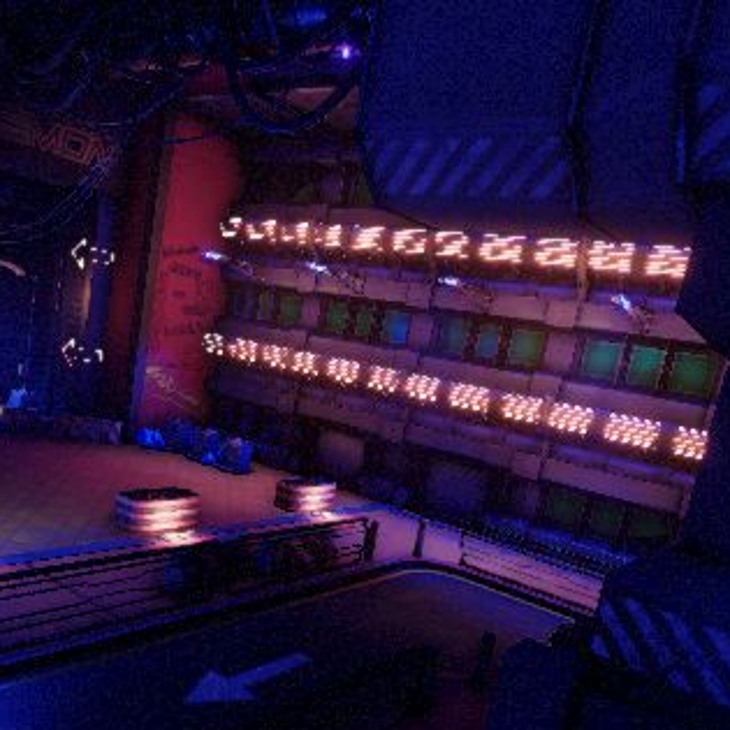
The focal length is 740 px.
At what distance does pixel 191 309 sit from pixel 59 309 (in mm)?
5399

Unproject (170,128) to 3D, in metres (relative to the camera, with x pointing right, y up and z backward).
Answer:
(-7.18, 8.31, -28.24)

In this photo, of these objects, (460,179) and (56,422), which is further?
(56,422)

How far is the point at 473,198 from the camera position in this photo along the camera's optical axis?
32.6 feet

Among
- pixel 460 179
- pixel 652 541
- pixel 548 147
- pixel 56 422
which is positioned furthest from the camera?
pixel 56 422

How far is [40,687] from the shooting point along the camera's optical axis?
9.92m

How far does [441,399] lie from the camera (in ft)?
81.3

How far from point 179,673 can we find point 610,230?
29.7 ft

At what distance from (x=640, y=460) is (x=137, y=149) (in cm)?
2110

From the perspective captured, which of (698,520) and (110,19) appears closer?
(698,520)

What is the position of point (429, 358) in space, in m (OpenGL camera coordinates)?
(2.13, 0.03, -25.79)

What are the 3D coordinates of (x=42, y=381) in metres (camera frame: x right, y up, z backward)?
(-14.10, -0.86, -31.69)

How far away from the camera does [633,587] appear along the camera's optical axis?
23.7 ft

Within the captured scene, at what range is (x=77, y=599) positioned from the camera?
12.8m

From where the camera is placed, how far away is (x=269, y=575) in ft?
52.3

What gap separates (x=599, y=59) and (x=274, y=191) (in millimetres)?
23953

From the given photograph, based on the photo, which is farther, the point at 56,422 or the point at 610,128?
the point at 56,422

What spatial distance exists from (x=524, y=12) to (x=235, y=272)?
913 inches

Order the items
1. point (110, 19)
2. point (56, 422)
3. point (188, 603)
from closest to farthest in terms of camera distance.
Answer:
point (188, 603) < point (110, 19) < point (56, 422)

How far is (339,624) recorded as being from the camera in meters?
14.6

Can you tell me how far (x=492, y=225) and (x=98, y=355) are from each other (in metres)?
22.2

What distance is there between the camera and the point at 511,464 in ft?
78.1

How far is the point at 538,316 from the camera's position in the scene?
23.8 meters
